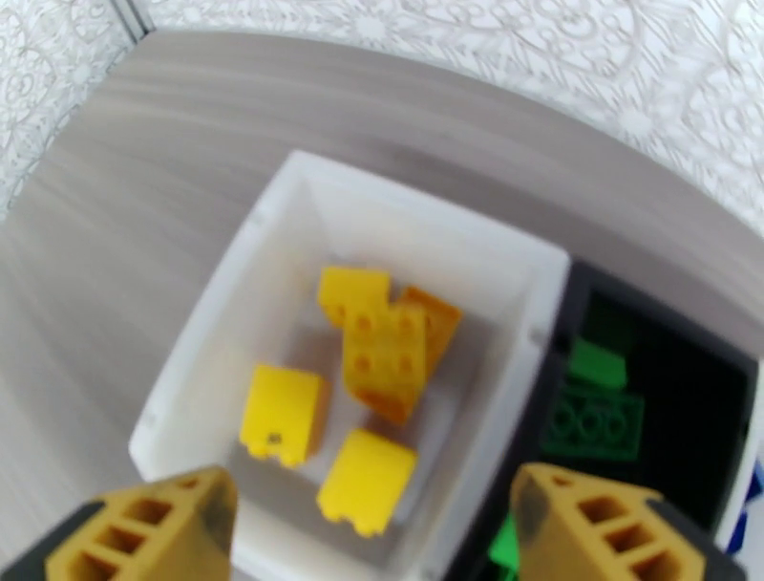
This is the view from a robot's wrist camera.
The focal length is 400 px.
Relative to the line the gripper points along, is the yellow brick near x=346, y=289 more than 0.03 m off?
Nope.
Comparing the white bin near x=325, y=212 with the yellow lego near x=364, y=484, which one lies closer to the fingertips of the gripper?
yellow lego
